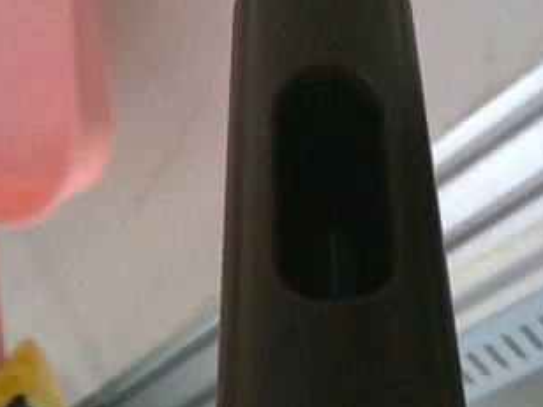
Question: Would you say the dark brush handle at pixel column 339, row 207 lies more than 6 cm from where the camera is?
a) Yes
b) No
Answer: a) Yes

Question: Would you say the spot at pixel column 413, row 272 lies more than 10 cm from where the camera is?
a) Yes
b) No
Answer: b) No

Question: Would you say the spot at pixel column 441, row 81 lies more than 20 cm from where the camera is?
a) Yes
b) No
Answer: a) Yes

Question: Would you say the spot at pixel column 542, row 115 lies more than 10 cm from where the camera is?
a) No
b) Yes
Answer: b) Yes

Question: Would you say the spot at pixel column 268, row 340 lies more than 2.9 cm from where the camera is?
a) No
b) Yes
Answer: b) Yes

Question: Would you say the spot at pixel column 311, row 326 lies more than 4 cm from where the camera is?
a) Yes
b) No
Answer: a) Yes

